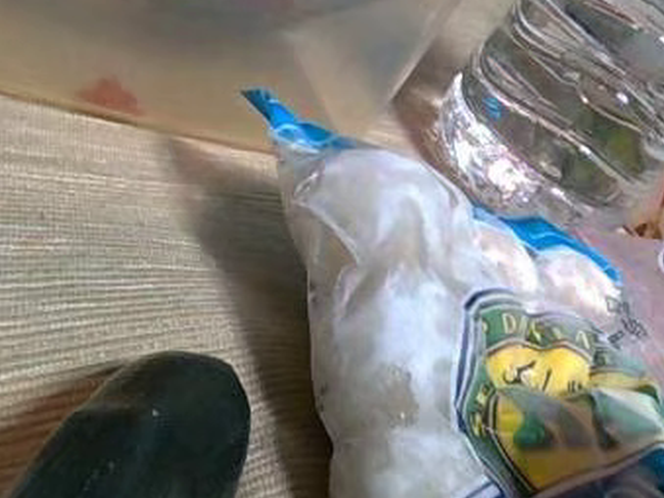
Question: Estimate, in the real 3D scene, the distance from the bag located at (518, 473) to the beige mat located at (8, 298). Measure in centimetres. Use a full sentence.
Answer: A straight line from the bag located at (518, 473) to the beige mat located at (8, 298) would be 7.2 cm long.

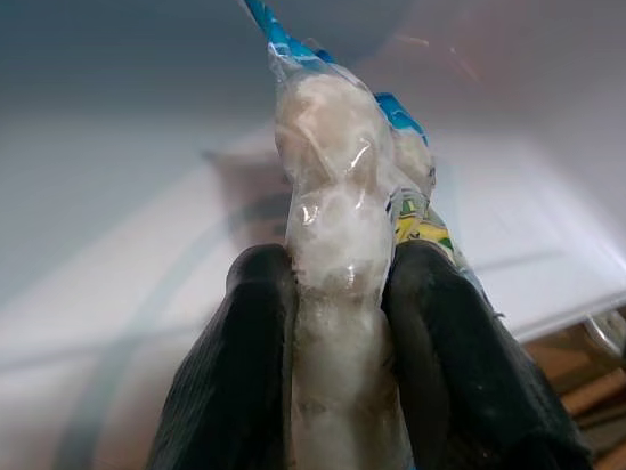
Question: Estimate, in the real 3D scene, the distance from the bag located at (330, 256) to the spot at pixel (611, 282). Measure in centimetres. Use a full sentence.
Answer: A straight line from the bag located at (330, 256) to the spot at pixel (611, 282) would be 23.8 cm long.

